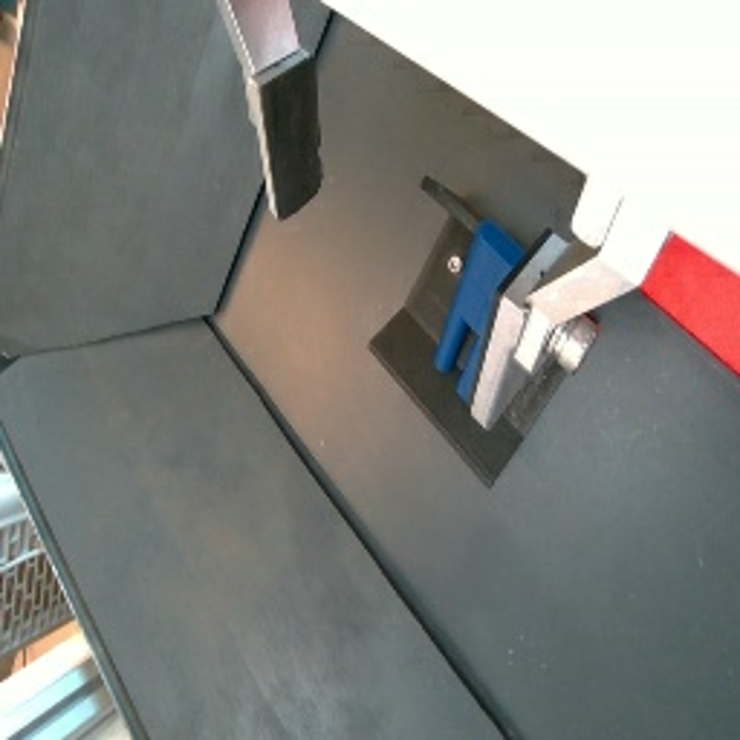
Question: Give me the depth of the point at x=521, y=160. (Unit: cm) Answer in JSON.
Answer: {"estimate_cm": 31.9}

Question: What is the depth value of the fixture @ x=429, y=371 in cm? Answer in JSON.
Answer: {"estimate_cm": 34.2}

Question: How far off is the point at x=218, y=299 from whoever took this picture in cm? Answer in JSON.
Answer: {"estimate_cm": 46.7}

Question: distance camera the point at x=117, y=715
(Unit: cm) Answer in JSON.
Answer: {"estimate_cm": 40.8}

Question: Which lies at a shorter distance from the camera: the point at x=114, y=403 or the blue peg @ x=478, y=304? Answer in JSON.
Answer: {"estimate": "blue peg @ x=478, y=304"}

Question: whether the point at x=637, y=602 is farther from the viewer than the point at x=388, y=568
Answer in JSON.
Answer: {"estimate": false}

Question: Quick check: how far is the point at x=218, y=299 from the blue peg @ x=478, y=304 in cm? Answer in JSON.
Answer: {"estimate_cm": 28.9}

